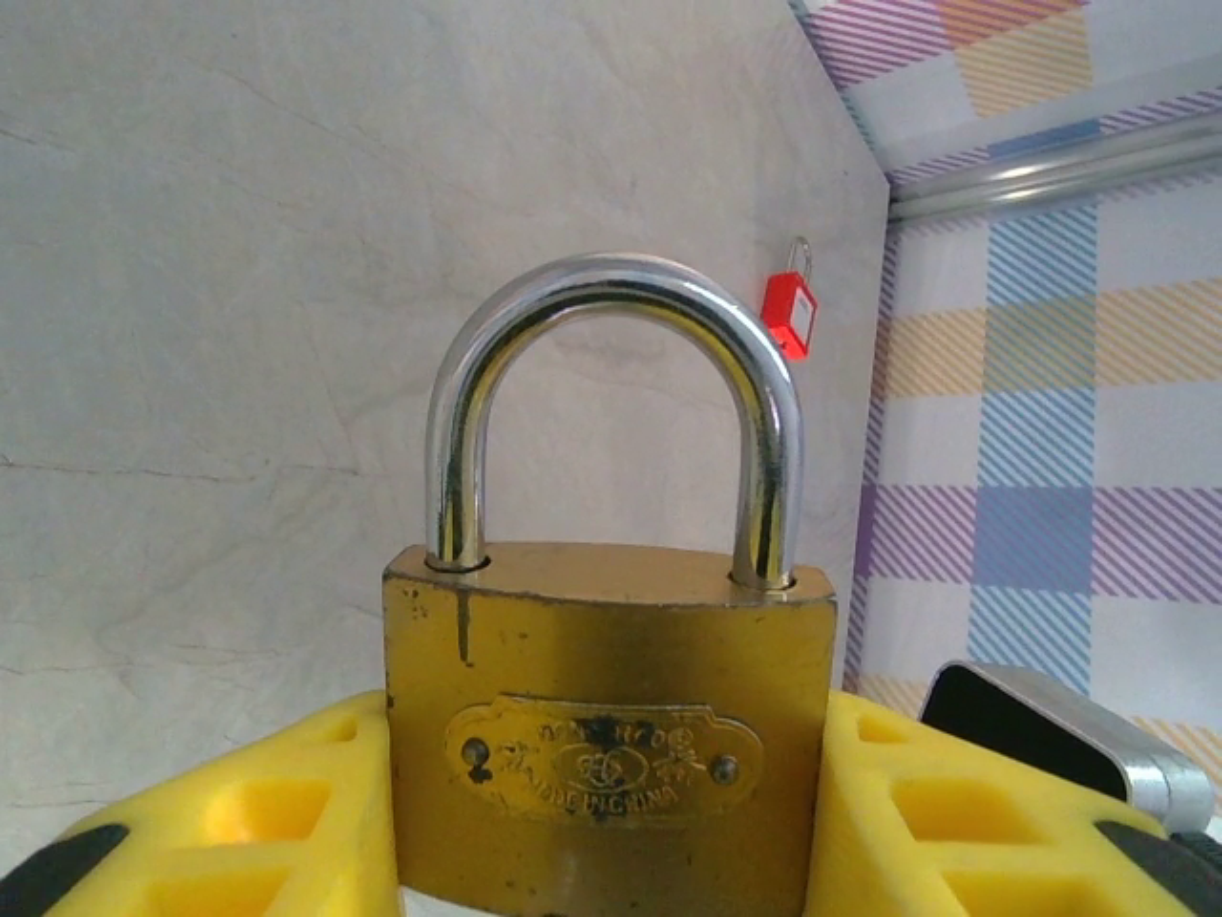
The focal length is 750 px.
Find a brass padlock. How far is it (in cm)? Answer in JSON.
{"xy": [608, 707], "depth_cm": 7.2}
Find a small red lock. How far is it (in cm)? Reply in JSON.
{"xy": [791, 306], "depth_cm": 48.8}
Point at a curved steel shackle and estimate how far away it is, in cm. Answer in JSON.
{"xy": [592, 285], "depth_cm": 7.4}
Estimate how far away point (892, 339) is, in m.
0.752
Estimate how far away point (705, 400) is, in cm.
43.7
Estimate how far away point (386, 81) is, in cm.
26.7
